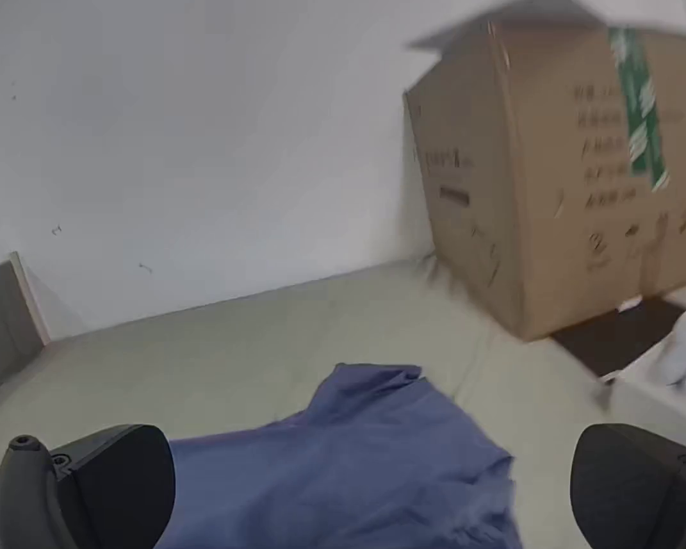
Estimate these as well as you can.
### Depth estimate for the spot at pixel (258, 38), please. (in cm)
92.6

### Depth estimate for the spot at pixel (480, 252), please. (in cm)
69.6

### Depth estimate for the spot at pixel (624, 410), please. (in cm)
31.4

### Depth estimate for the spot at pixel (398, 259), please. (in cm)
112.4

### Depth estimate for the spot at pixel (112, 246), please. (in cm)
108.8

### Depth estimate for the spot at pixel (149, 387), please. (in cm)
72.0

